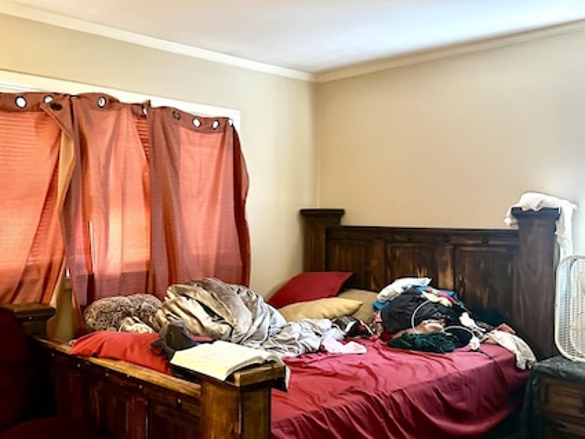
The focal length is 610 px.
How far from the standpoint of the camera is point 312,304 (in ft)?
13.0

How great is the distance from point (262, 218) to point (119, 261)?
128cm

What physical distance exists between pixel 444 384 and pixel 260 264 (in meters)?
1.88

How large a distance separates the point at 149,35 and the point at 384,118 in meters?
1.75

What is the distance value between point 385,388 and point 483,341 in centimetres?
109

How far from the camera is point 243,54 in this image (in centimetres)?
413

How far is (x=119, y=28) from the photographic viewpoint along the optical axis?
11.4ft

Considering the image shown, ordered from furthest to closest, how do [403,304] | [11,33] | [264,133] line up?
[264,133] → [403,304] → [11,33]

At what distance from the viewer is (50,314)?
9.21 ft

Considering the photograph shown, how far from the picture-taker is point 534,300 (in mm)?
3578

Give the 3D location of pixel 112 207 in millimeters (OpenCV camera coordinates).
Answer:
(-1023, -67, 3422)

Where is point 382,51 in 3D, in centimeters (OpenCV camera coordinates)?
(59, -110, 415)

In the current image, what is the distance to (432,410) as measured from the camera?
2718 mm

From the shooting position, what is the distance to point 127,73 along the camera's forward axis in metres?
3.58

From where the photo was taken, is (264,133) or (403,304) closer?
(403,304)

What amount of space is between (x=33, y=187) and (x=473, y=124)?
2694 millimetres

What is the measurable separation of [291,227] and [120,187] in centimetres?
155

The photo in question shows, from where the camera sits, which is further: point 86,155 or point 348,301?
point 348,301

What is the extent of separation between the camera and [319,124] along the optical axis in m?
4.84

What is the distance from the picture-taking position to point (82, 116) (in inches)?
128

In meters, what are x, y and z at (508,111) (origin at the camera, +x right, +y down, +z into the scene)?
(1.31, -0.66, 3.88)

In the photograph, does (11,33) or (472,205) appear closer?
(11,33)

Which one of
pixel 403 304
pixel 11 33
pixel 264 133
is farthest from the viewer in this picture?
pixel 264 133
